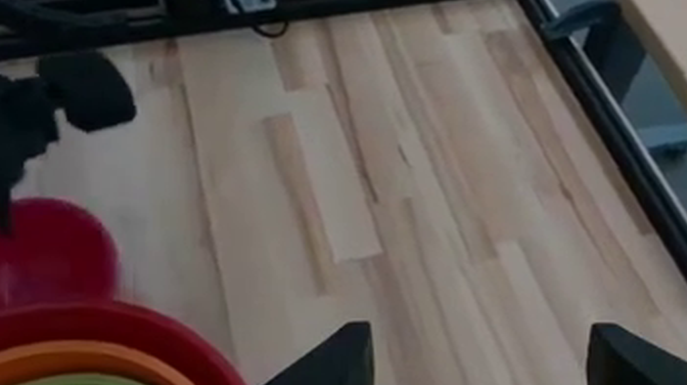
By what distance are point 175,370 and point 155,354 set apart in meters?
0.018

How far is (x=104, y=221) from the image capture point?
565mm

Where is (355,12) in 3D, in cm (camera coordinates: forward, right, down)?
(73.9, 1.6, -20.1)

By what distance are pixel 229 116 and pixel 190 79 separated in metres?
0.066

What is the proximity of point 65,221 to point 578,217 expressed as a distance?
42.3 centimetres

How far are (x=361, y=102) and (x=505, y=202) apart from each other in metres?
0.180

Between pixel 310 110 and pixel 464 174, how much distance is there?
0.547 feet

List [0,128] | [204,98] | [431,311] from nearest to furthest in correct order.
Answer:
1. [0,128]
2. [431,311]
3. [204,98]

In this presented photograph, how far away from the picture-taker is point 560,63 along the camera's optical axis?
0.690 m

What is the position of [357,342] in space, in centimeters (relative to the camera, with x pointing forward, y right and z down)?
(9.6, 0.2, 2.3)

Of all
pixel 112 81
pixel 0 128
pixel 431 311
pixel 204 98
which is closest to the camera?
pixel 0 128

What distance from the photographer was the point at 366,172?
0.599m

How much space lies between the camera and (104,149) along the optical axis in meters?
0.614

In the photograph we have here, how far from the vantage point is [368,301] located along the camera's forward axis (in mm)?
517

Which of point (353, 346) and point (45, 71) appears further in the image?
point (45, 71)

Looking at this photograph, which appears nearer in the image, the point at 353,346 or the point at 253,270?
the point at 353,346

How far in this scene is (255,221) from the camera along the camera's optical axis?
56.6 cm

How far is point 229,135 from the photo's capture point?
0.624 meters

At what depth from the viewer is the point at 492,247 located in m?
0.550

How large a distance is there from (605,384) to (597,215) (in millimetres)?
518

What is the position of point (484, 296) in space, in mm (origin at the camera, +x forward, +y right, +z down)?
(521, 118, 87)

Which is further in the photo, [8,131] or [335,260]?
[335,260]

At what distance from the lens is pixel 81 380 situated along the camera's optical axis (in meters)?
0.387
